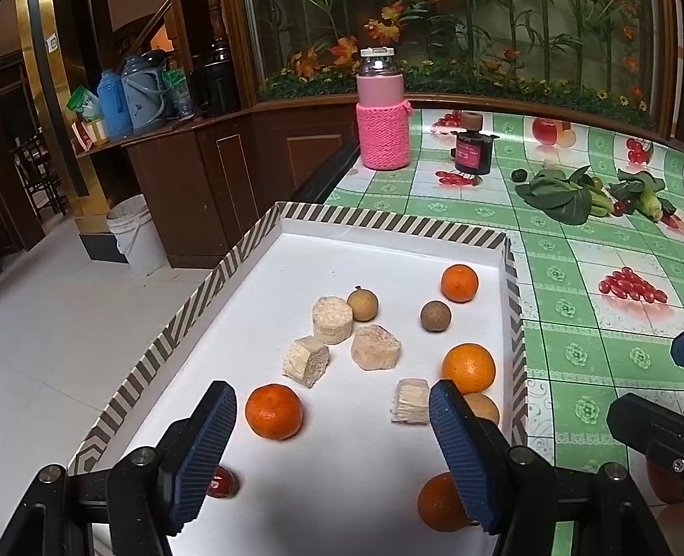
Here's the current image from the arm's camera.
(1) Looking at this photo, what's the depth of the small red fruit at (223,484)?
1) 0.22 m
2) 0.11 m
3) 0.15 m
Solution: 3)
(2) Looking at this photo, what's the depth of the orange at (274,411)?
1) 0.17 m
2) 0.29 m
Solution: 1)
(3) Looking at this photo, what's the depth of the dark jar at (474,150)?
1) 0.46 m
2) 0.81 m
Solution: 1)
(4) Looking at this photo, what's the depth of the pink-sleeved flask at (381,116)?
1) 0.45 m
2) 0.87 m
3) 0.24 m
4) 0.12 m
Solution: 1)
